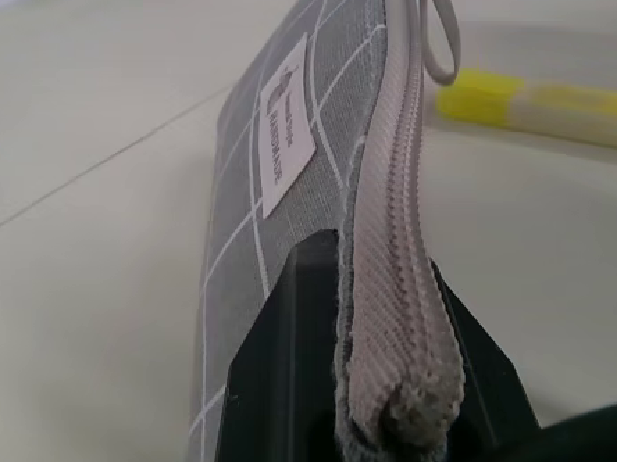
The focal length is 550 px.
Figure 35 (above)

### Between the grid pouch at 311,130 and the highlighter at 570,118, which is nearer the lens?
the grid pouch

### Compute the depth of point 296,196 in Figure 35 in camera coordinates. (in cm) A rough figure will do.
about 12 cm

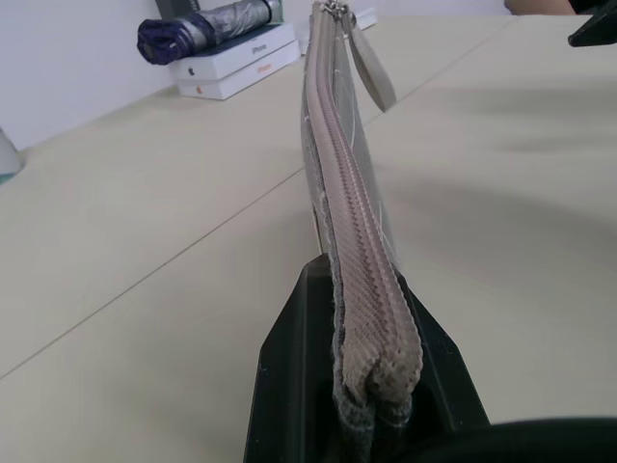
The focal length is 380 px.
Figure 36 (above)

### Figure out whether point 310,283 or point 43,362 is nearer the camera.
point 310,283

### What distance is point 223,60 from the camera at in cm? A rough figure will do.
about 48 cm

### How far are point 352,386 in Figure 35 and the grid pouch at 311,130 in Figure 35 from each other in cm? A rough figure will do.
about 8 cm

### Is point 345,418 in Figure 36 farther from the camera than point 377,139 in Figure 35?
no

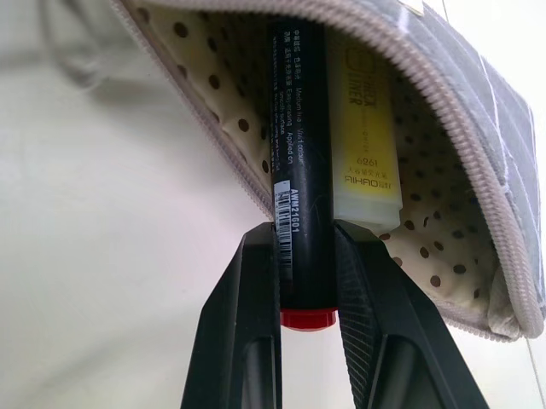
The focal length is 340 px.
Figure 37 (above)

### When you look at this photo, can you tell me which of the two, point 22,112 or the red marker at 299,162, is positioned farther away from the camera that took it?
point 22,112

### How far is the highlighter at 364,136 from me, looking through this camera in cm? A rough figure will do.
about 10 cm

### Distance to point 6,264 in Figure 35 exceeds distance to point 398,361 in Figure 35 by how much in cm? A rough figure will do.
about 18 cm

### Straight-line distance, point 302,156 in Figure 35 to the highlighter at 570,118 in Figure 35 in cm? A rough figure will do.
about 15 cm

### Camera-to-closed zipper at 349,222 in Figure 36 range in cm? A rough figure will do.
about 7 cm

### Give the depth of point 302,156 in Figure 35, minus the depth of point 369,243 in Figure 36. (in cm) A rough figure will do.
6 cm

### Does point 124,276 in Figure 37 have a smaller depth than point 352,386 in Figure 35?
no

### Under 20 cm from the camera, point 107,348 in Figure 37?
yes

